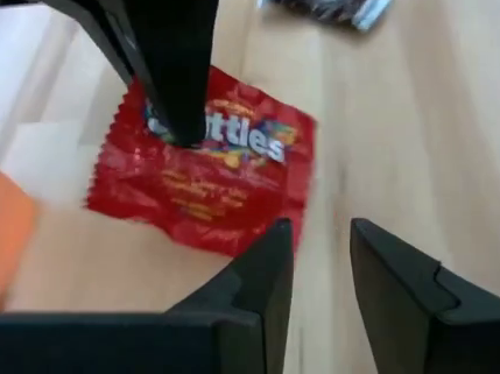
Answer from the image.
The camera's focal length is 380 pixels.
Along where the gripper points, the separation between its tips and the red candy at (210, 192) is 0.034 m.
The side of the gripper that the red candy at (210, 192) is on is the left.
